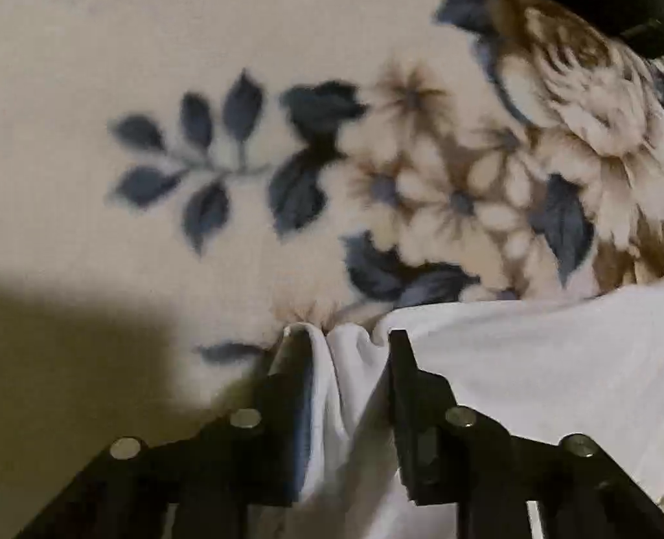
The image puts the spot at pixel x=532, y=84 at a depth of 168 mm.
Behind the spot at pixel x=19, y=323, at a greater camera distance, sits the spot at pixel x=567, y=425, by 58 mm.
The spot at pixel x=121, y=460 is at a depth of 66 mm.
Taking depth into account, the spot at pixel x=131, y=407 and the spot at pixel x=567, y=425 are 179 mm apart.
The camera sees the spot at pixel x=131, y=407 at a depth of 103 mm.
The depth at the spot at pixel x=404, y=118 is 145 mm.
From the viewpoint of this photo, the spot at pixel x=68, y=136 is 104 mm away.
